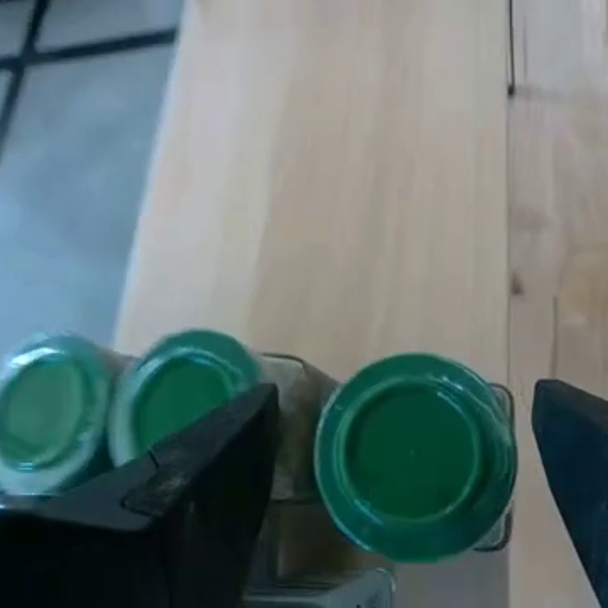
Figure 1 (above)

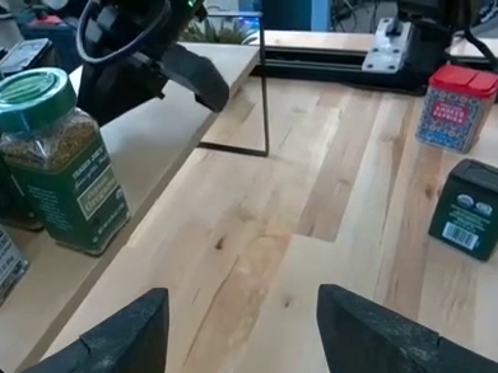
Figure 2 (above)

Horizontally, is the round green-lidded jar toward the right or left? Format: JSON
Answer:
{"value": "left"}
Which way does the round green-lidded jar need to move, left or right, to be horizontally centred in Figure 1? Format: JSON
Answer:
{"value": "left"}
